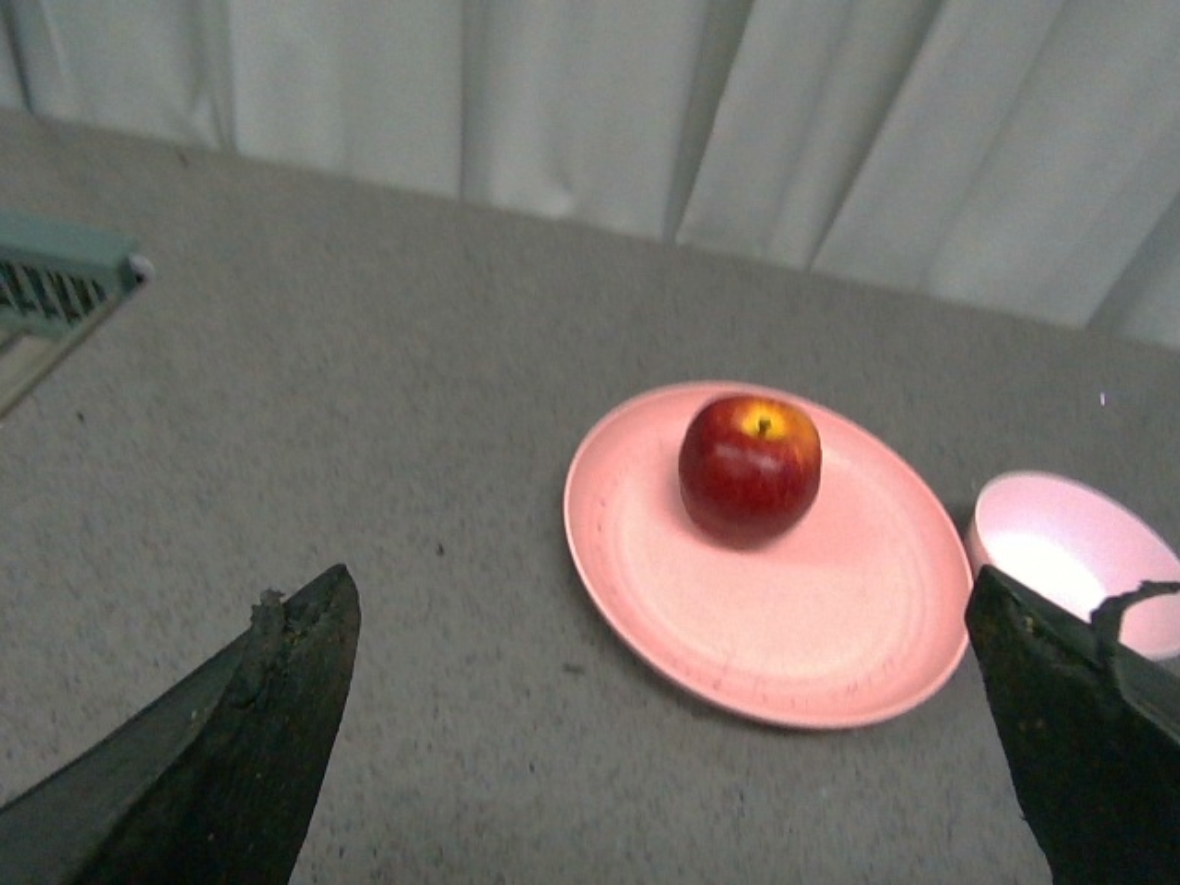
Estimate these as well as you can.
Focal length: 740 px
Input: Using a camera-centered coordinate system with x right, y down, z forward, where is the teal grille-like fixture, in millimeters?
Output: (-382, -130, 533)
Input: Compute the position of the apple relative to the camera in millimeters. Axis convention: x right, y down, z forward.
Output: (81, 0, 367)
